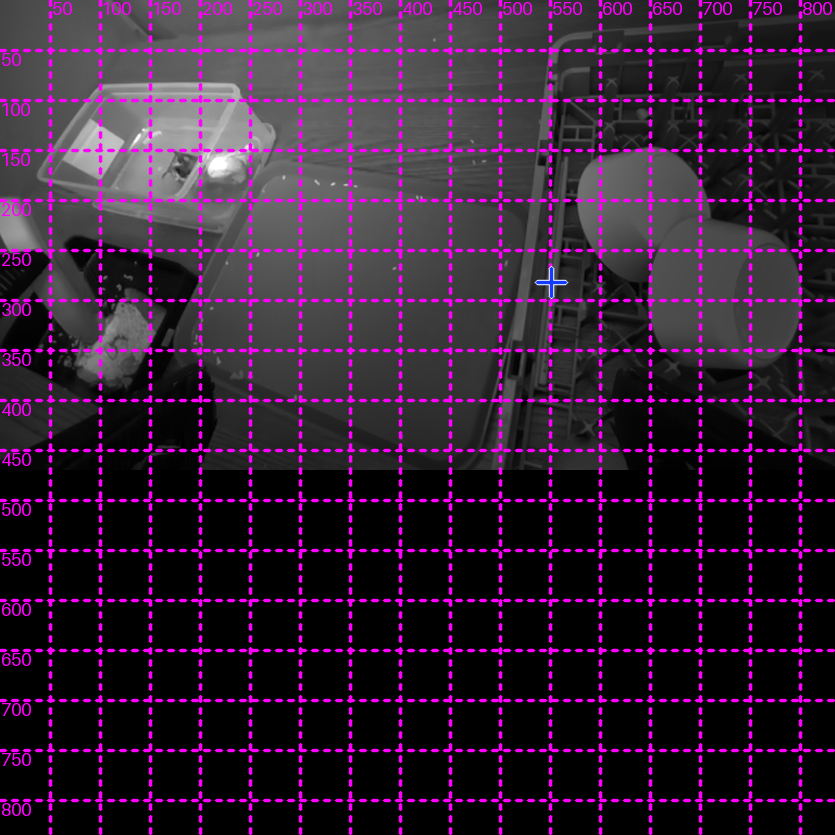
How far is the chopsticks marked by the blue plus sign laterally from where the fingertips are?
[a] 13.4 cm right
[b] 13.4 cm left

[a] 13.4 cm right

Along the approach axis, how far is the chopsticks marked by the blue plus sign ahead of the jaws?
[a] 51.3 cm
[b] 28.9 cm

[b] 28.9 cm

